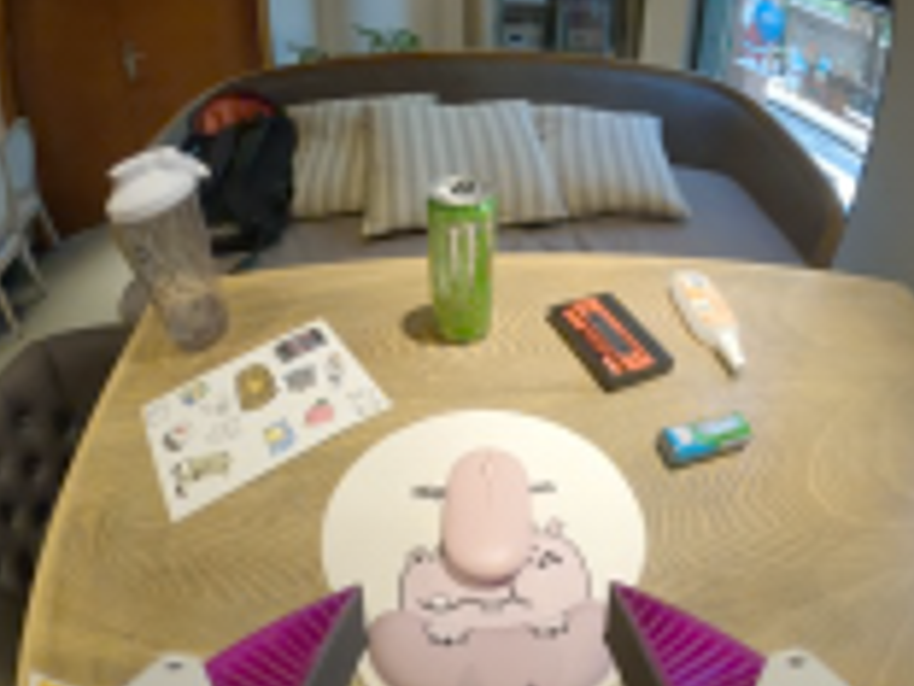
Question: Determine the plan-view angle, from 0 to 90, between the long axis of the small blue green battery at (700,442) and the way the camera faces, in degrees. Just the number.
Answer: 78

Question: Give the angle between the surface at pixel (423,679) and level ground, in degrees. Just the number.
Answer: 17

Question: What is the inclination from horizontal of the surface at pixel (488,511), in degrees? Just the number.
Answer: 4

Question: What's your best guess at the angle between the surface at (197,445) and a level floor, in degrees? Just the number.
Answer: 1

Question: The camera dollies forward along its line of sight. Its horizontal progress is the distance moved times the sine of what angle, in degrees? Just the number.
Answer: 49

